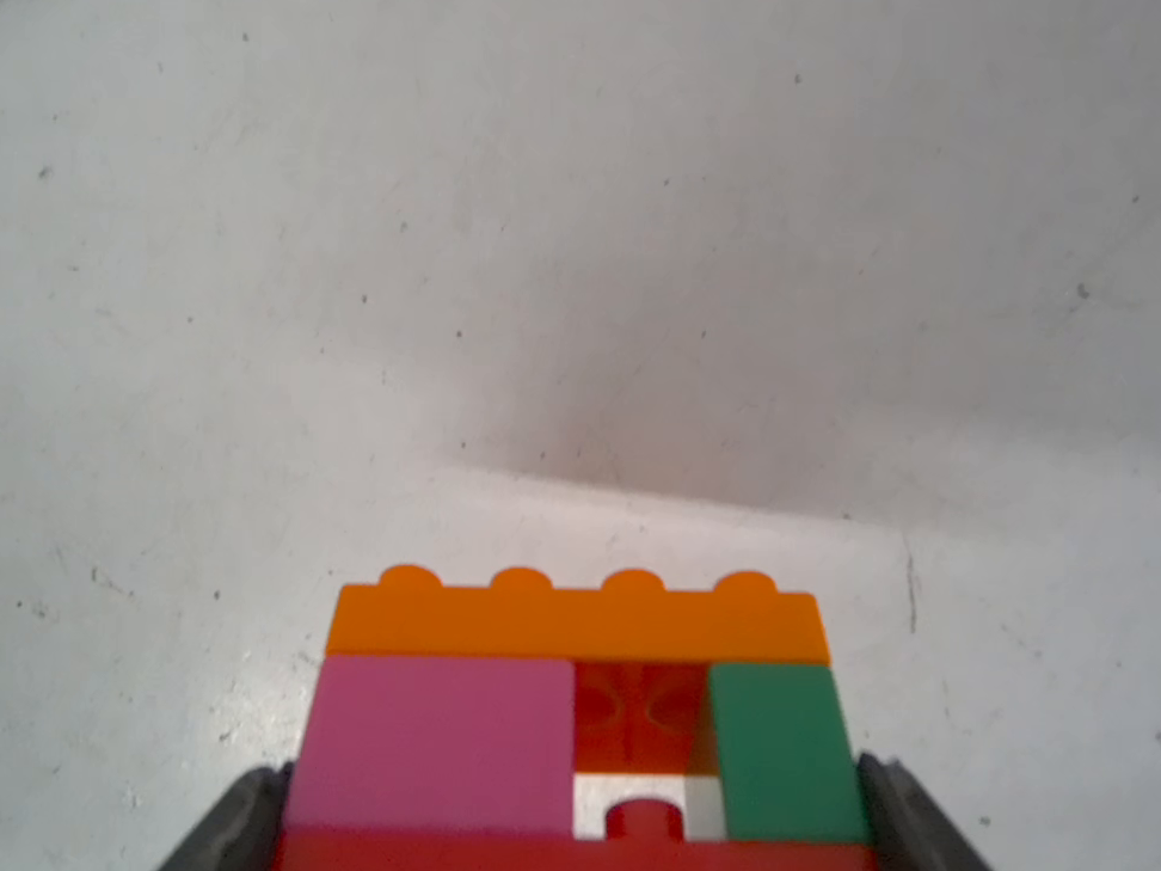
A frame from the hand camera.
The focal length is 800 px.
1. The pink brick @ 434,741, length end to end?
I'd say 3.2 cm.
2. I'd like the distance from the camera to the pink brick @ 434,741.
Roughly 9.5 cm.
